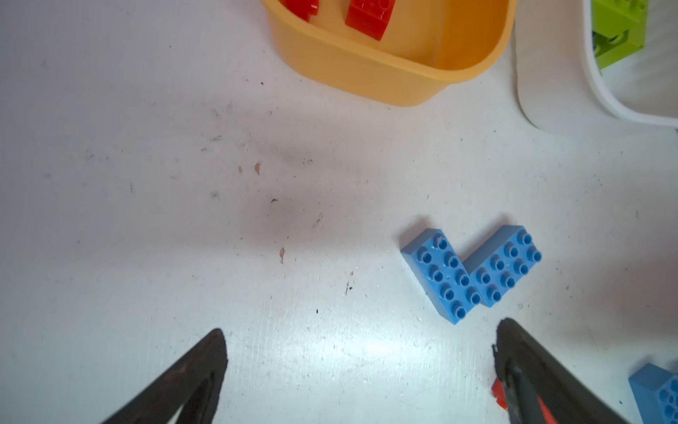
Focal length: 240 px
Which has fewer pixel columns between it and the image's right edge: the red lego @ (368, 18) or the light blue brick @ (502, 261)?
[1] the light blue brick
[2] the red lego
1

If you cut the photo vertically between the red lego @ (368, 18) and the light blue brick @ (502, 261), would the light blue brick @ (502, 261) be on the left-hand piece?
[1] yes
[2] no
2

Suppose the yellow-orange container @ (446, 39) moved straight down the image without any sideways drift. Would it end up in the right half of the frame?
[1] yes
[2] no
1

